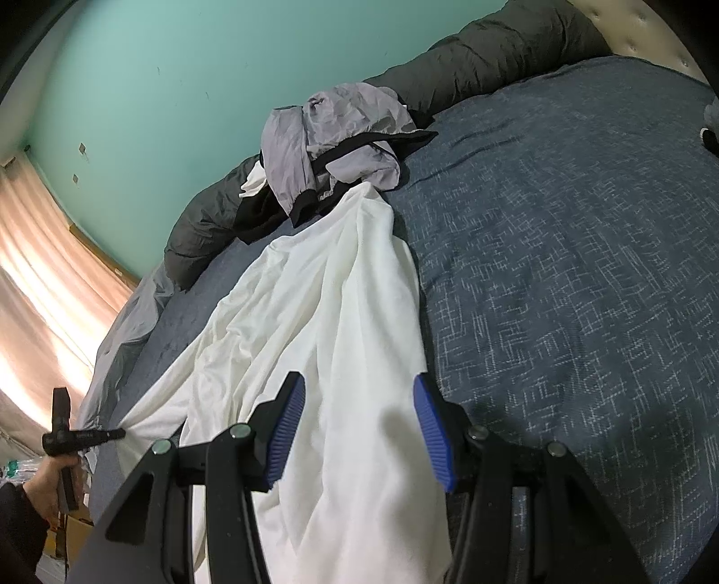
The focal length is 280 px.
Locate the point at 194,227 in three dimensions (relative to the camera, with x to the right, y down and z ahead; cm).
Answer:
(-58.2, -29.0, 82.1)

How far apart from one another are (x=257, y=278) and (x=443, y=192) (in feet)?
1.076

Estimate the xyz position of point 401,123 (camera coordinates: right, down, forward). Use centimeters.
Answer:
(9.6, -41.2, 50.6)

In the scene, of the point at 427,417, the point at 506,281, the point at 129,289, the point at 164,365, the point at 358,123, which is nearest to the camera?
the point at 427,417

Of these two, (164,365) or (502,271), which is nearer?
(502,271)

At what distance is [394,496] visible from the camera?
12.1cm

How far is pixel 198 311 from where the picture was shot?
64.7cm

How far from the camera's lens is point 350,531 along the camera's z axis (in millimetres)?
120

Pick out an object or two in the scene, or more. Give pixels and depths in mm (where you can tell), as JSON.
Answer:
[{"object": "dark olive padded quilt", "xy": [494, 50]}, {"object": "white shirt", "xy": [324, 288], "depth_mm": 281}, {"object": "grey garment", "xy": [333, 135], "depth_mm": 494}, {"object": "long white garment", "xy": [324, 315], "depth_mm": 249}, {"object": "blue bed", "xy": [562, 270], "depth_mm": 157}]

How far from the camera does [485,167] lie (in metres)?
0.293

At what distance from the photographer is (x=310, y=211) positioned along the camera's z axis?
538 mm

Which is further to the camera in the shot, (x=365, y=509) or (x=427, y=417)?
(x=365, y=509)

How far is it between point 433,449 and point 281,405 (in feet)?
0.189

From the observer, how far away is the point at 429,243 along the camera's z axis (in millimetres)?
268

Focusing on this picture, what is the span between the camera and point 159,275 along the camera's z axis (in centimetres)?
113.3

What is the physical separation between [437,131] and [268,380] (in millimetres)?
546

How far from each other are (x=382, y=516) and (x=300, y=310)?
0.748 feet

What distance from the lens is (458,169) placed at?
1.083ft
